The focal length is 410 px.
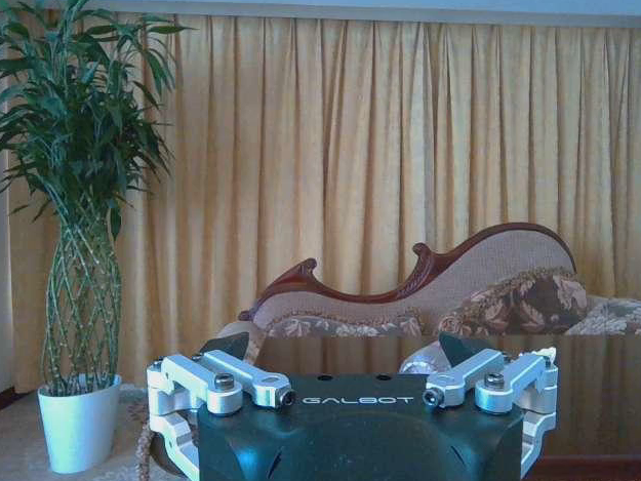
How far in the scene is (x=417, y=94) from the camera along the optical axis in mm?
2532

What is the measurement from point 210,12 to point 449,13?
1.463 m

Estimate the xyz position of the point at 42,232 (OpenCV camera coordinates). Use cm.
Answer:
(-170.6, -5.0, 248.0)

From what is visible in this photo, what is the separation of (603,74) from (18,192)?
3769mm

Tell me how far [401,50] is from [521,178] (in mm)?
1128

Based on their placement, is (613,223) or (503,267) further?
(613,223)

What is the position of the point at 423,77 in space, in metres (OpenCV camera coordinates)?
(0.644, -1.023, 2.535)

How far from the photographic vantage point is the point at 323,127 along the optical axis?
2520 mm

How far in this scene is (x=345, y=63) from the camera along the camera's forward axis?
100.20 inches

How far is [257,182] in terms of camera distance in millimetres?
2522

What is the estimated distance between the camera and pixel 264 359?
28.07 inches

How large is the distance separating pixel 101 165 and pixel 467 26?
2.317 meters

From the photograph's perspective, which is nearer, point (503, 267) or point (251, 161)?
point (503, 267)

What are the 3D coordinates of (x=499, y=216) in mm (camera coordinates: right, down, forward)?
(1152, -151, 2577)

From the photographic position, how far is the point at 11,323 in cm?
244.4

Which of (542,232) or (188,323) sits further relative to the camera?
(188,323)

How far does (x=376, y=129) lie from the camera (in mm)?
2557

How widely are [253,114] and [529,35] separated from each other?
72.99 inches

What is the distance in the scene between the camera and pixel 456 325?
1.733 meters

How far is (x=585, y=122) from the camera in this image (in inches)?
103.77

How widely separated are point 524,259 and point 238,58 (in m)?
2.010
